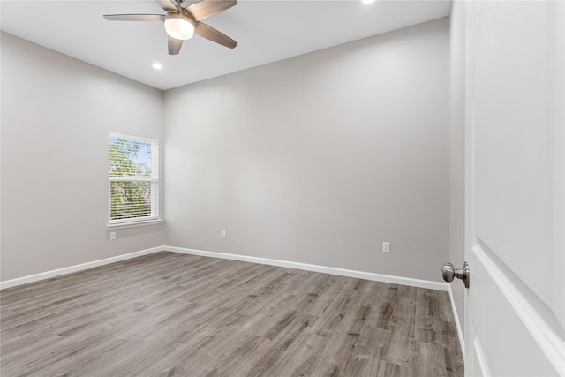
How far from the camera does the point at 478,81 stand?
58 cm

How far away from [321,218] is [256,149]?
1.46 m

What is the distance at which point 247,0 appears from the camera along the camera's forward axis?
263cm

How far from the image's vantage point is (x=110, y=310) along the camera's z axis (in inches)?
99.7

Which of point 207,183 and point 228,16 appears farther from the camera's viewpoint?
point 207,183

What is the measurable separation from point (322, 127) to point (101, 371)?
3.22 meters

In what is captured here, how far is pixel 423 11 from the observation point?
2.80 metres

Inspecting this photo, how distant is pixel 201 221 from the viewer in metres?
4.63

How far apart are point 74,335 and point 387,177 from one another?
336cm

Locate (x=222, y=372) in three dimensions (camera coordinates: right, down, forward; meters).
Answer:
(-0.38, 1.15, 1.67)

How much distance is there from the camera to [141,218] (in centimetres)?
466

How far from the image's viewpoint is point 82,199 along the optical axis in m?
3.85

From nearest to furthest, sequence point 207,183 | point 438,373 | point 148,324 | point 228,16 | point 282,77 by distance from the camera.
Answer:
point 438,373 → point 148,324 → point 228,16 → point 282,77 → point 207,183

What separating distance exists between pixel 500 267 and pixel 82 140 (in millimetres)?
4783

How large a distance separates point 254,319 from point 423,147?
99.9 inches

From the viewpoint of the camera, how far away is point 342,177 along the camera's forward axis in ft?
11.4

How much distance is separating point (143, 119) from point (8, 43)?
1811 millimetres

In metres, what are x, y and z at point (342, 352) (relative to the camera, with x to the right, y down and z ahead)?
(0.41, 1.14, 1.85)

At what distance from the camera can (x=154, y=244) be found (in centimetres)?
486

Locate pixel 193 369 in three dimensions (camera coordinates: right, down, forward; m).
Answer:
(-0.56, 1.15, 1.69)

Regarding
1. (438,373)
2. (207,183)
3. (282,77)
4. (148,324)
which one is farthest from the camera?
(207,183)

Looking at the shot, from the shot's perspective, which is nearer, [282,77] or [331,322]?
[331,322]

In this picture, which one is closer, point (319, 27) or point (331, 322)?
point (331, 322)
